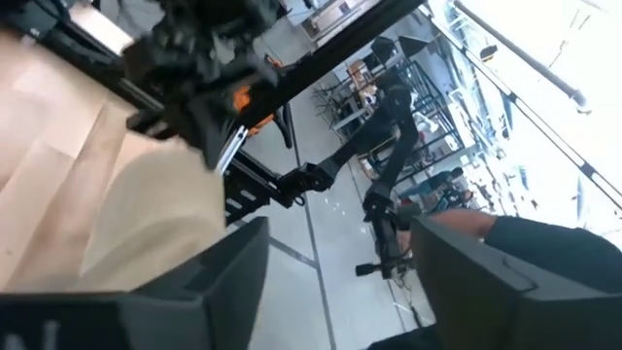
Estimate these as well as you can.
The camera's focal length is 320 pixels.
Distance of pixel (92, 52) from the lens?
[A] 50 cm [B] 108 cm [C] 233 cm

A

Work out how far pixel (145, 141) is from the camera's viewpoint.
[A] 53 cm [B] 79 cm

A

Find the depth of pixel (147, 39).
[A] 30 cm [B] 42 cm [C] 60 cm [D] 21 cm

A

